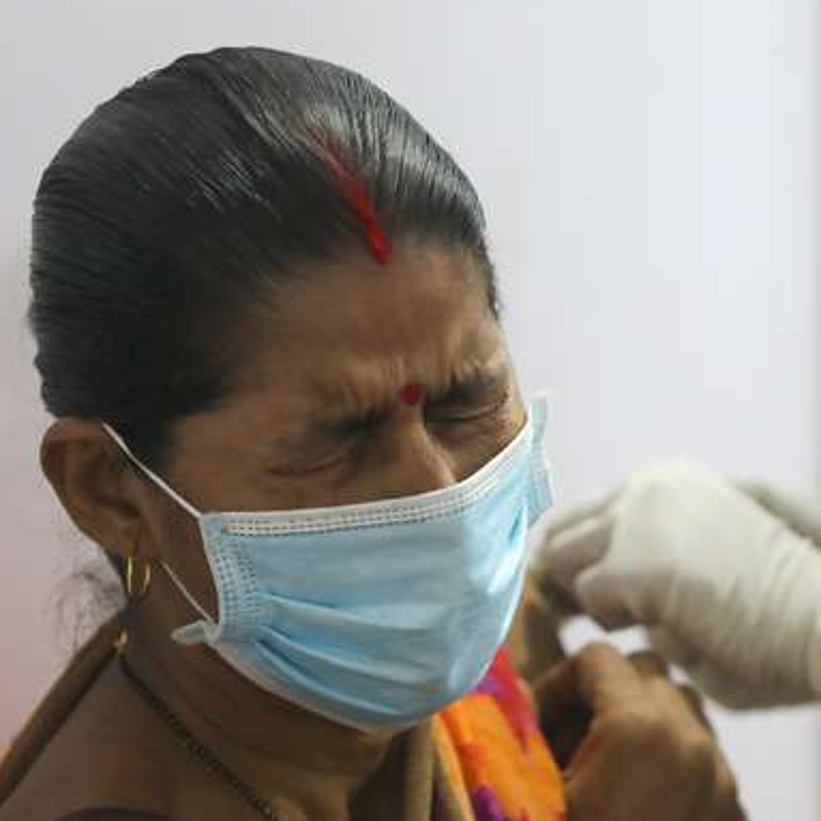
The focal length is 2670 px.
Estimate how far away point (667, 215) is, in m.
1.266
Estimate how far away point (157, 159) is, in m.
0.870
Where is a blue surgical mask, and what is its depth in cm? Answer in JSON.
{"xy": [376, 590], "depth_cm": 88.8}
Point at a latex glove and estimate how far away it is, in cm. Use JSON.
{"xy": [772, 607], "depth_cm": 112.4}
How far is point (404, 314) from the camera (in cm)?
88.8
